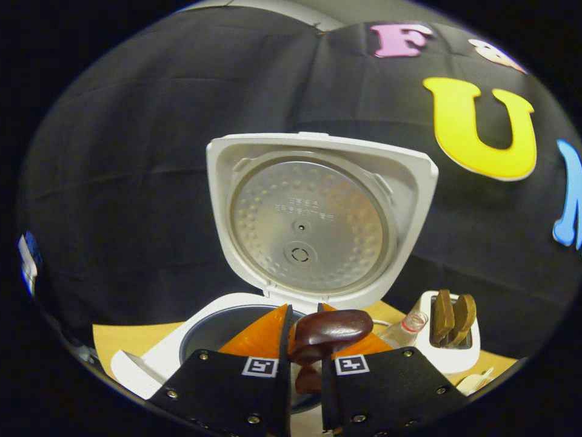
### Depth to point column 382, row 152, please.
approximately 135 mm

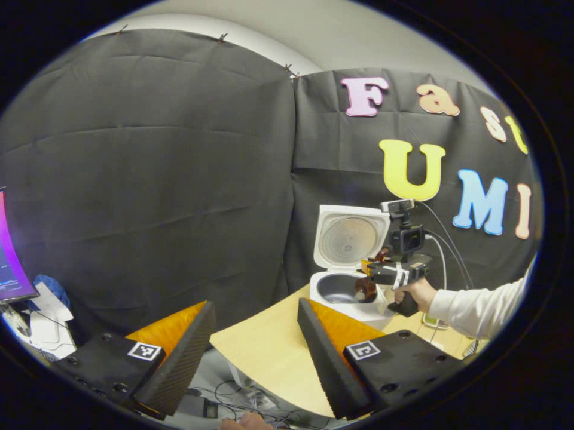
### Depth to the cooker at column 345, row 263, please.
approximately 697 mm

